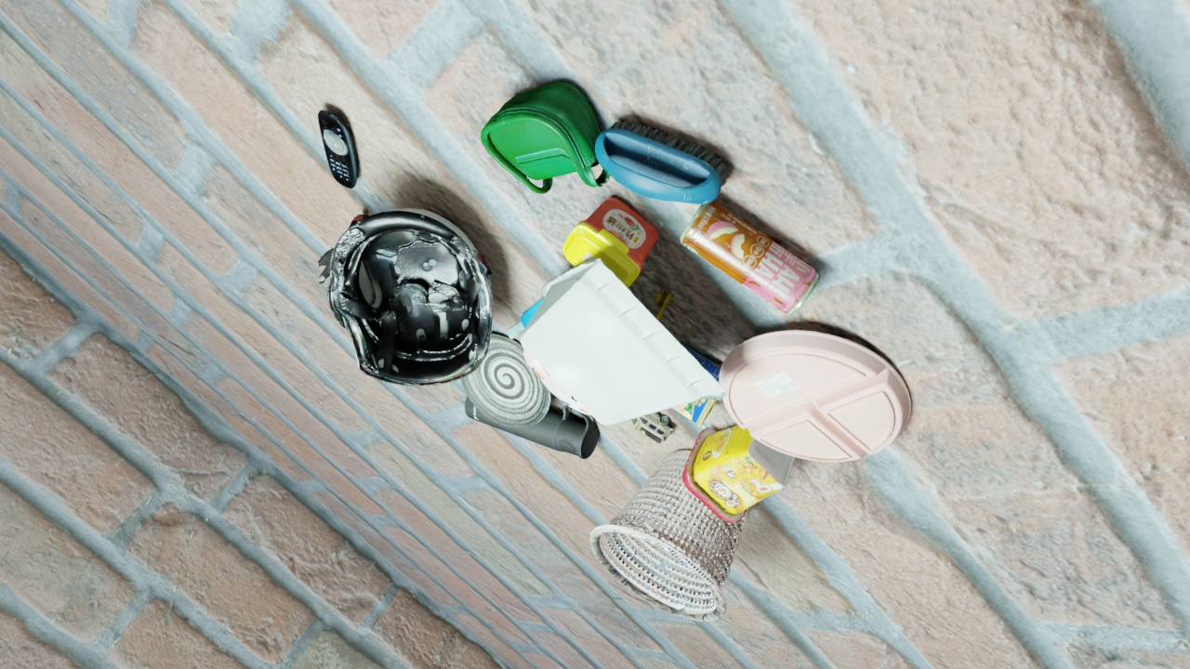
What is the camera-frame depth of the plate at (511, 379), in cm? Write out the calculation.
Edge pixels: (474, 369), (546, 415)
Physical size parallel to the image plane ≈ 14.1 cm
Size in pixels = √((546 − 474)² + (415 − 369)²) = 85 px
Focal length ≈ 850 px
Depth = focal length × physical size ÷ size in pixels = 850 × 14.1 ÷ 85 = 141.0 cm
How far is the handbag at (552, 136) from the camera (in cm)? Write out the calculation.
Edge pixels: (481, 131), (601, 131)
Physical size parallel to the image plane ≈ 13.4 cm
Size in pixels = 601 − 481 = 120 px
Depth = focal length × physical size ÷ size in pixels = 850 × 13.4 ÷ 120 = 94.9 cm
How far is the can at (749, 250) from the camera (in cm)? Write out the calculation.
Edge pixels: (693, 218), (808, 295)
Physical size parallel to the image plane ≈ 14.9 cm
Size in pixels = √((808 − 693)² + (295 − 218)²) = 138 px
Depth = focal length × physical size ÷ size in pixels = 850 × 14.9 ÷ 138 = 91.8 cm
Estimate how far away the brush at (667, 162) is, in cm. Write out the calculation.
Edge pixels: (595, 140), (720, 191)
Physical size parallel to the image plane ≈ 13.9 cm
Size in pixels = √((720 − 595)² + (191 − 140)²) = 135 px
Depth = focal length × physical size ÷ size in pixels = 850 × 13.9 ÷ 135 = 87.5 cm
